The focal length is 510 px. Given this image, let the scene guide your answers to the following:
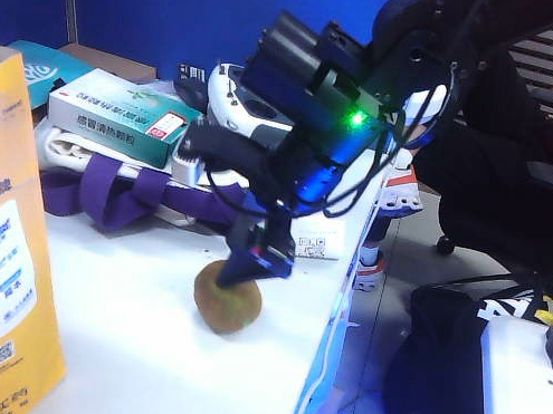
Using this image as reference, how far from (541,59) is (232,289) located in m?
1.23

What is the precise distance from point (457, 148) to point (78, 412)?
3.205 feet

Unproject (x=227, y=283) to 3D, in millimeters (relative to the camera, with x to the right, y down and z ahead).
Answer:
(-43, 68, 444)

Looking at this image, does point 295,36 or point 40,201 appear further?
point 295,36

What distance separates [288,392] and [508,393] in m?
0.24

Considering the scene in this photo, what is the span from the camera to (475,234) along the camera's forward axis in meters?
1.18

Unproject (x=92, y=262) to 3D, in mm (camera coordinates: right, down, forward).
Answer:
(-193, 59, 524)

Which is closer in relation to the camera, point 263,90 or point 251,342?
point 263,90

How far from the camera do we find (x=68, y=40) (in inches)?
35.76

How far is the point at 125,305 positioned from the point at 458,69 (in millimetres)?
354

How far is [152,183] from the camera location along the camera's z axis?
555 millimetres

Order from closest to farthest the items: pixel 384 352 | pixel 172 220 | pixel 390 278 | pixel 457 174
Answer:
pixel 172 220 → pixel 457 174 → pixel 384 352 → pixel 390 278

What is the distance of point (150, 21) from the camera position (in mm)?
842

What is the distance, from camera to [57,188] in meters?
0.56

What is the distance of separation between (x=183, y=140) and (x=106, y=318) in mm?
185

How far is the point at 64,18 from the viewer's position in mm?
884

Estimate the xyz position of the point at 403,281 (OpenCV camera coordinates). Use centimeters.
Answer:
(39.3, 23.2, 158.1)

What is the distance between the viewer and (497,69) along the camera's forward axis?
1154mm

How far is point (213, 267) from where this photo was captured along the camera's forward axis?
477 millimetres

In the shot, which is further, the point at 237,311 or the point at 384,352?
the point at 384,352

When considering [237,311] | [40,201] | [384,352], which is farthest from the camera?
[384,352]

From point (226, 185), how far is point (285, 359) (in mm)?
210

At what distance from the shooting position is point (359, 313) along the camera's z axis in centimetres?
144.3
